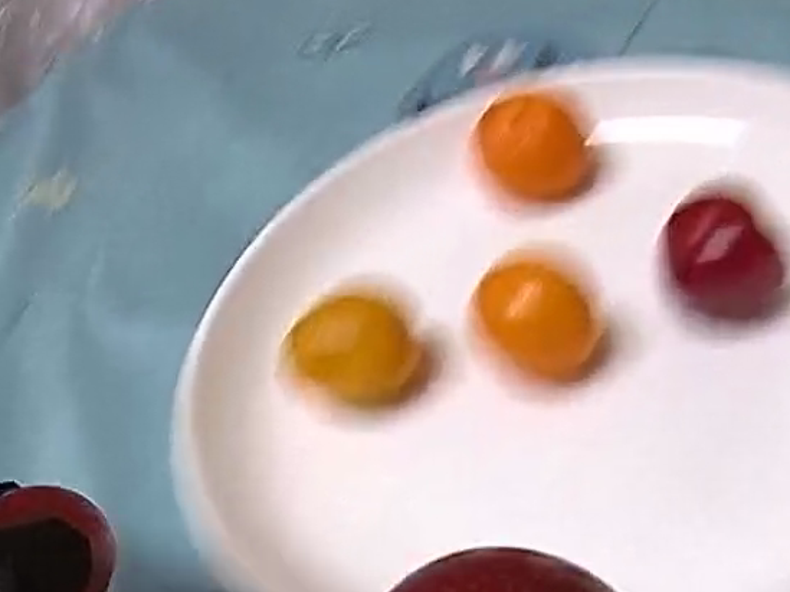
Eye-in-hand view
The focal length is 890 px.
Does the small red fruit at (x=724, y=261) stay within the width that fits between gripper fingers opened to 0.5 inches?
No
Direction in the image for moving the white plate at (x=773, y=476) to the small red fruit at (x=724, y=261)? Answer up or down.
Up
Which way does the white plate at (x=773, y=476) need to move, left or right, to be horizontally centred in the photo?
Left
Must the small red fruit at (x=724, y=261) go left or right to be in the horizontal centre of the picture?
Left
